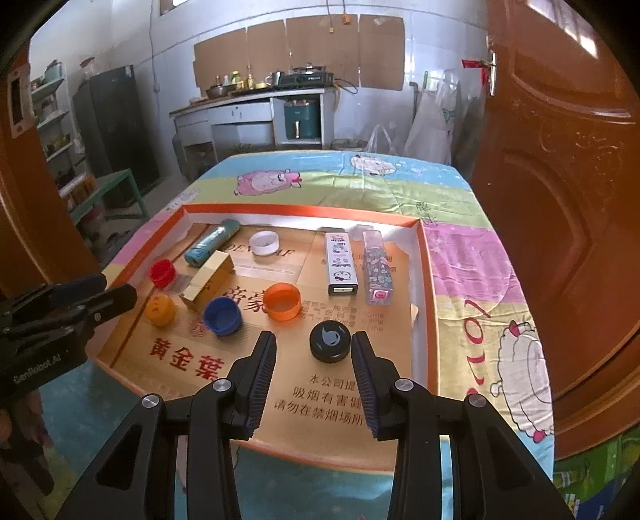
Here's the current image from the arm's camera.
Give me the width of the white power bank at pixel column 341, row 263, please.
24 millimetres, roughly.
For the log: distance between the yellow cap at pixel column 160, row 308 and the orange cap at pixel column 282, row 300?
About 114 millimetres.
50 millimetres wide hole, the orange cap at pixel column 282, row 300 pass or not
yes
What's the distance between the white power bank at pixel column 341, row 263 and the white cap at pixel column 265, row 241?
Roughly 87 millimetres.
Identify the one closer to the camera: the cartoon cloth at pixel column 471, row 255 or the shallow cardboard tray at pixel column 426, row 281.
It looks like the shallow cardboard tray is nearer.
